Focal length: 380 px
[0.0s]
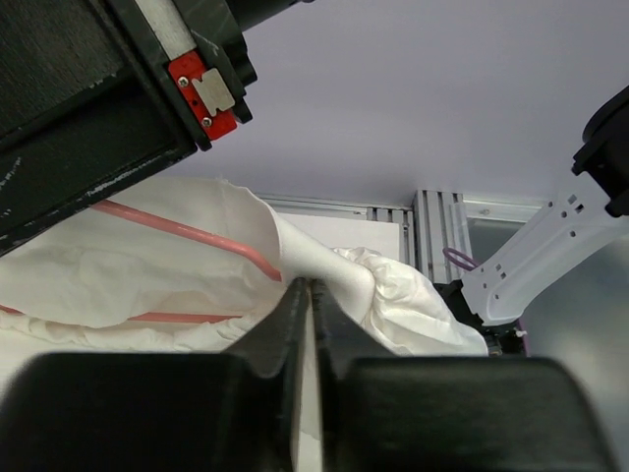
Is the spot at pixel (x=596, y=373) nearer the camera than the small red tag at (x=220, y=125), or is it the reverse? The small red tag at (x=220, y=125).
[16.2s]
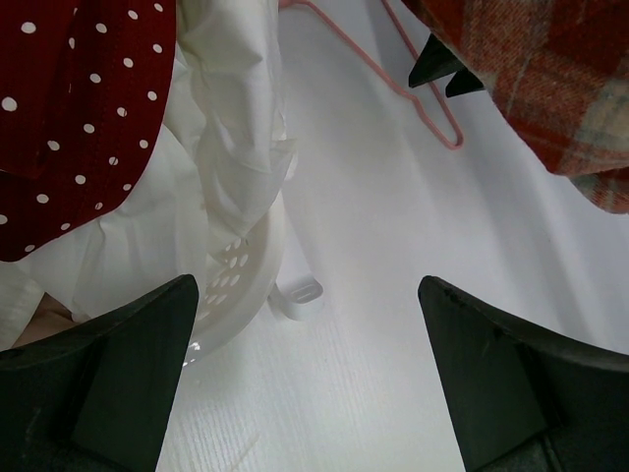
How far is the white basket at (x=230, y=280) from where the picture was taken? Roughly 0.179 m.
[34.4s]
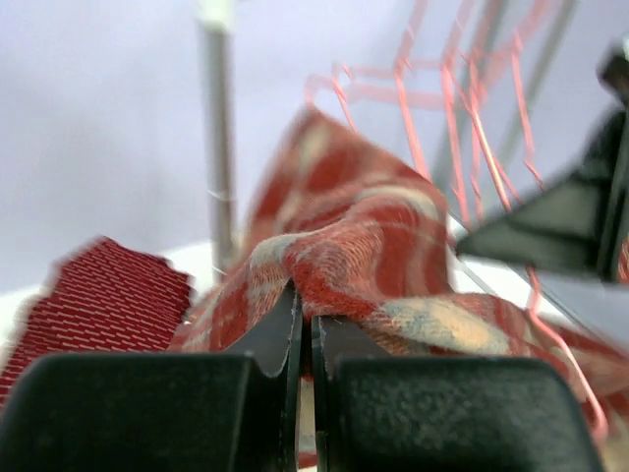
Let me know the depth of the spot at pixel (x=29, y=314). Roughly 0.469 m.
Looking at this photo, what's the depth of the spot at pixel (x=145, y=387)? Roughly 0.033 m.
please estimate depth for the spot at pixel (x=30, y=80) Roughly 0.512 m.
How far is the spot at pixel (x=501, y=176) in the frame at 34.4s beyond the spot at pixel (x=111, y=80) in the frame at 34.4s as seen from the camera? Roughly 0.347 m.
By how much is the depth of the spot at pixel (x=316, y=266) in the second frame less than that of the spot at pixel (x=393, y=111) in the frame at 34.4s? 0.530 m.
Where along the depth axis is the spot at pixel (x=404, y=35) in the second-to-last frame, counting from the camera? Roughly 0.429 m.
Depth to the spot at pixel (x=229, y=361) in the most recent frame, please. Roughly 0.041 m.
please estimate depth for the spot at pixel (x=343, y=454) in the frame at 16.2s Roughly 0.266 m.
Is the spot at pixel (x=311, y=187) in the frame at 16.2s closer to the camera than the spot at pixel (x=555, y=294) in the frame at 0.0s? Yes.
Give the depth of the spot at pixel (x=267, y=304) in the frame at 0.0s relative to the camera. Roughly 0.172 m.
